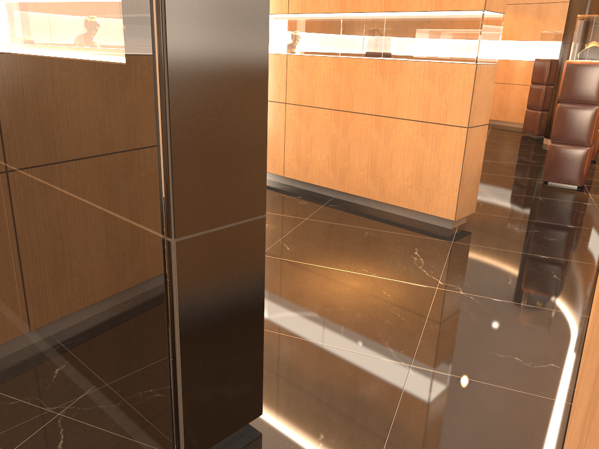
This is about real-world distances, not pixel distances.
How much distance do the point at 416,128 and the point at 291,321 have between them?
8.09ft

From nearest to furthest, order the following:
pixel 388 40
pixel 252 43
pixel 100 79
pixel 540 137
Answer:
1. pixel 100 79
2. pixel 252 43
3. pixel 388 40
4. pixel 540 137

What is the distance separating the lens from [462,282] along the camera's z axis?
3651 millimetres

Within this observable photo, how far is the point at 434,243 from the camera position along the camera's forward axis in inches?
172

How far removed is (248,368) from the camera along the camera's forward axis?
204 centimetres

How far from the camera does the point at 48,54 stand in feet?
3.88

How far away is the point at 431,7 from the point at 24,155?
3.99 m

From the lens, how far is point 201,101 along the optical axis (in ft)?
5.13

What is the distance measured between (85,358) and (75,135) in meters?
0.62

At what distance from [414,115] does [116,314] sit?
148 inches

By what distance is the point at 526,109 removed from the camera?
1149cm

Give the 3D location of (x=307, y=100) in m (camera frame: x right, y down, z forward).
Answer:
(0.09, -1.32, 5.51)

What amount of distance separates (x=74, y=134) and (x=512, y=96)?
39.4 ft

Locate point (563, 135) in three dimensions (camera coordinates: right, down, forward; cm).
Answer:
(322, -109, 632)

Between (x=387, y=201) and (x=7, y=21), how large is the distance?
4.27 m

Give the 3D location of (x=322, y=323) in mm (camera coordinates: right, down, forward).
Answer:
(132, 576, 3031)

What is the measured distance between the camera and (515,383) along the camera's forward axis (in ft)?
8.33

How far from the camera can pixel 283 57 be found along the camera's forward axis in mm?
5610

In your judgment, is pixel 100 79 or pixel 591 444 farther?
pixel 100 79

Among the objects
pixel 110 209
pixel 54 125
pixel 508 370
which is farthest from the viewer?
pixel 508 370

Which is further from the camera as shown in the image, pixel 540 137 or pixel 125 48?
pixel 540 137

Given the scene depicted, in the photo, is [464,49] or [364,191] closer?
[464,49]

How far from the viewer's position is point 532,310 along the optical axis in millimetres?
3286
